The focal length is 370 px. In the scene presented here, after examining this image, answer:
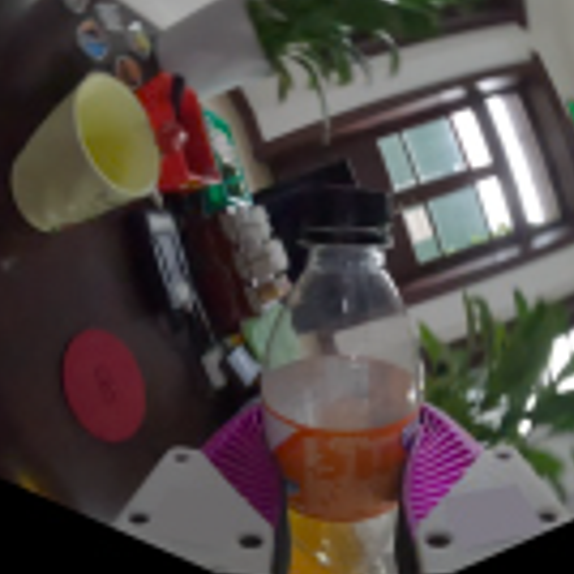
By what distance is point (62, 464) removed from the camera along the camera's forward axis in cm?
19.2

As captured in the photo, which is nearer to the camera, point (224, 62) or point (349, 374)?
point (349, 374)

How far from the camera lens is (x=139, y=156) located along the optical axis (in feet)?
0.858

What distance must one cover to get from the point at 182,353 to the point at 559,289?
361.5 cm

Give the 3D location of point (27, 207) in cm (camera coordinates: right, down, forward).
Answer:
(-19.0, -4.9, 21.6)

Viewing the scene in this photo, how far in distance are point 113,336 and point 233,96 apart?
3.576 meters

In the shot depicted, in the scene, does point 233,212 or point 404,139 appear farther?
point 404,139

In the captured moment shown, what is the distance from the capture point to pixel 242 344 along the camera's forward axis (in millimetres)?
459

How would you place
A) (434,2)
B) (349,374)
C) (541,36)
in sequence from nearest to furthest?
1. (349,374)
2. (434,2)
3. (541,36)

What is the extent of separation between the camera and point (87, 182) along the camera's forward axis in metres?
0.197

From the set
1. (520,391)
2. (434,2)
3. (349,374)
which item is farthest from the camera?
(520,391)

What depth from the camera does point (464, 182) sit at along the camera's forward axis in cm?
323.7

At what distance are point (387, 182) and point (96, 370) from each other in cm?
354.5

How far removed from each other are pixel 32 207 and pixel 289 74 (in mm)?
436

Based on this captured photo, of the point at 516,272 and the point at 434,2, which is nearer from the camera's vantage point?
the point at 434,2

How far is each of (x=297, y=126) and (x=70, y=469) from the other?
3458 millimetres

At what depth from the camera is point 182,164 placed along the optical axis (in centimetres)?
39.2

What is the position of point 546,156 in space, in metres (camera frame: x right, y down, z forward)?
(2.609, -1.284, 2.960)

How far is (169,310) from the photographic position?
0.364 metres

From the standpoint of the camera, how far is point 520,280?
296.3 cm

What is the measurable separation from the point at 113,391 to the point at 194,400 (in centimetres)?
12.0

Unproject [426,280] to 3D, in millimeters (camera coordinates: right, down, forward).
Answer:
(1276, -43, 3292)

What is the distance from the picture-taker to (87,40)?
1.026 feet
